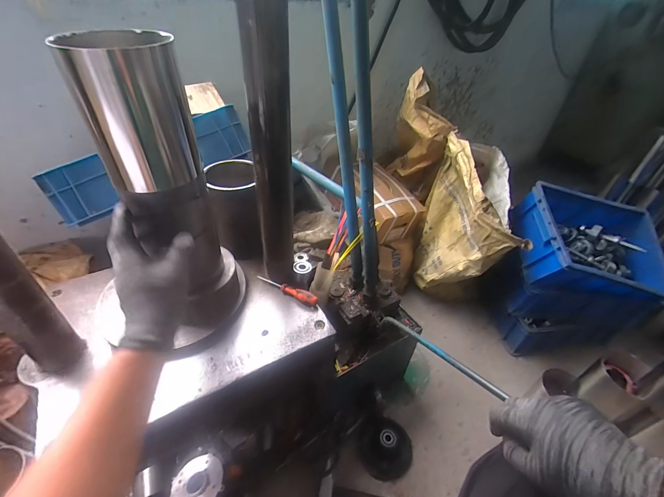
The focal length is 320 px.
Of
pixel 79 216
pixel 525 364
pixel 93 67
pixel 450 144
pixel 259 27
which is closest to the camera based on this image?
pixel 93 67

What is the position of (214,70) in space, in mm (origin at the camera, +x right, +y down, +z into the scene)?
(-333, -503, 915)

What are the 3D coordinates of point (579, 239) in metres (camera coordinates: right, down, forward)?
(0.800, -0.028, 1.045)

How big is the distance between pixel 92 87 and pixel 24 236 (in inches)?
33.99

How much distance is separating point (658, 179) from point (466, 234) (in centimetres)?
75.7

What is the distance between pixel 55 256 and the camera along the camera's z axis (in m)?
0.951

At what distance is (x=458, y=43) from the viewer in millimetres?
1355

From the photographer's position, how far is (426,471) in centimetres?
84.8

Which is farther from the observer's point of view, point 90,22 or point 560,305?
point 560,305

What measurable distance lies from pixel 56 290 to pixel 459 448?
1.042 metres

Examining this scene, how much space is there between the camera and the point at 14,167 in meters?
0.856

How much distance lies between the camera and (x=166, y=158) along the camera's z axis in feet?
1.424

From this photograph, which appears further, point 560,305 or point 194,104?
point 560,305

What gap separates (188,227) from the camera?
48.5 cm

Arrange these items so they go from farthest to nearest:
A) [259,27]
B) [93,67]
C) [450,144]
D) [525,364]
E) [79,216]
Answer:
[525,364]
[450,144]
[79,216]
[259,27]
[93,67]

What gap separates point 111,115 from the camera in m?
0.376

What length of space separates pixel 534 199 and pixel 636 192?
553 millimetres

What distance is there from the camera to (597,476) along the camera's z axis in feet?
0.951

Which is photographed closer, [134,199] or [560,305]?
[134,199]

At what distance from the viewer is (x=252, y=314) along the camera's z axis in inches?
25.32

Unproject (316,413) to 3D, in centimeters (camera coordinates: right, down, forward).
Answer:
(-4.0, 43.5, 85.3)

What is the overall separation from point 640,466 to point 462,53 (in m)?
1.595

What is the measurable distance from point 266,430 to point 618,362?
0.911 m
